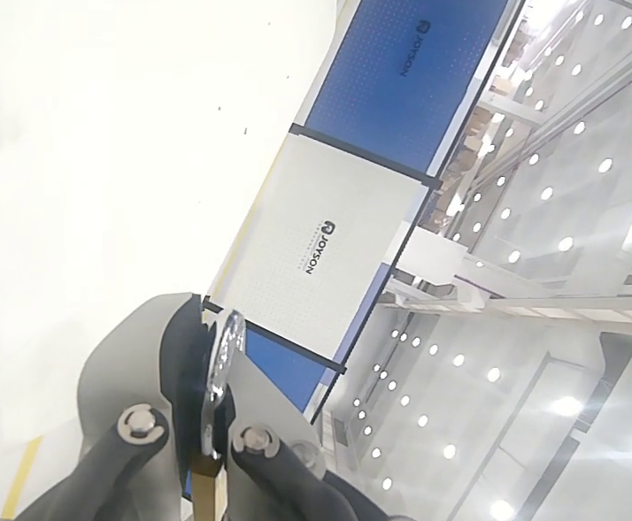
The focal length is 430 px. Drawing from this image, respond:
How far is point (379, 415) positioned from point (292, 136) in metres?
6.453

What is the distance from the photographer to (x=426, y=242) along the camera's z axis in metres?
6.392

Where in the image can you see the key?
(224, 351)

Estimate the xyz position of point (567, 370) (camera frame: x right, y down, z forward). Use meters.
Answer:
(2.983, 1.326, 5.599)

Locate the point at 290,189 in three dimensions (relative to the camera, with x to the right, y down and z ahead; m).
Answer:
(-0.200, -0.537, 3.433)

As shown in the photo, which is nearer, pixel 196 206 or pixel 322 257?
pixel 196 206

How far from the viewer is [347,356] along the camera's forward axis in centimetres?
338.3

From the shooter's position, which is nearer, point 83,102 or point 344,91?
point 83,102

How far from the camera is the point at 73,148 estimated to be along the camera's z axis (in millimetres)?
230

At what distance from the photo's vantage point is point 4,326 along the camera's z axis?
22.4cm

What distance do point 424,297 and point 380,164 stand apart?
456.6 cm

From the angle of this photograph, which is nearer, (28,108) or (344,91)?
(28,108)

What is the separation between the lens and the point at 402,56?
3.429 meters

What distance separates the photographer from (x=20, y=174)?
0.196 meters

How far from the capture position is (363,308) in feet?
11.065

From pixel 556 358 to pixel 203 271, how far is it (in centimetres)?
616.5

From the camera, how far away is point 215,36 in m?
0.350

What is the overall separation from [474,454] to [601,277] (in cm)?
286.9
